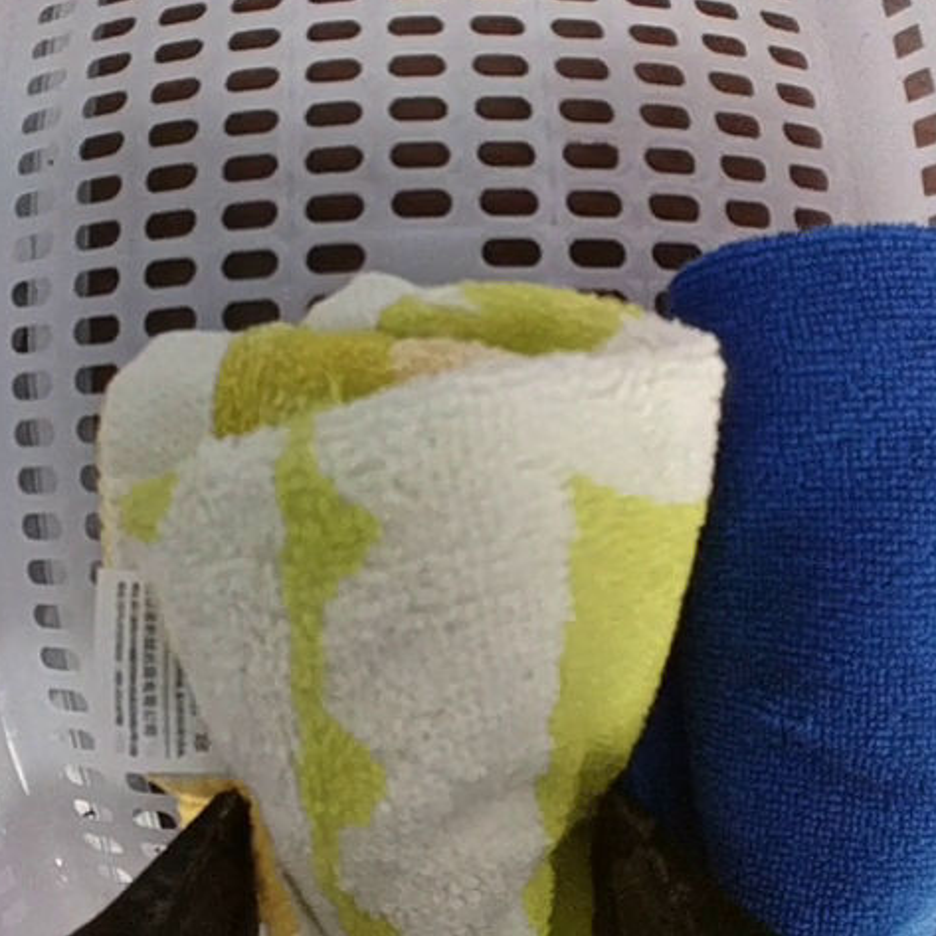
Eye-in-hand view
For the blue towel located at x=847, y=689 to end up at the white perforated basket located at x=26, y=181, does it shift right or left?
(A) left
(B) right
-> A
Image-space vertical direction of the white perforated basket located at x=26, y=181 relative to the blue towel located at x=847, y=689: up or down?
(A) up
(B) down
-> A
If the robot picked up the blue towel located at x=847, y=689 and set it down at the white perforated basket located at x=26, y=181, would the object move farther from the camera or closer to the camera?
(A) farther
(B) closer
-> A
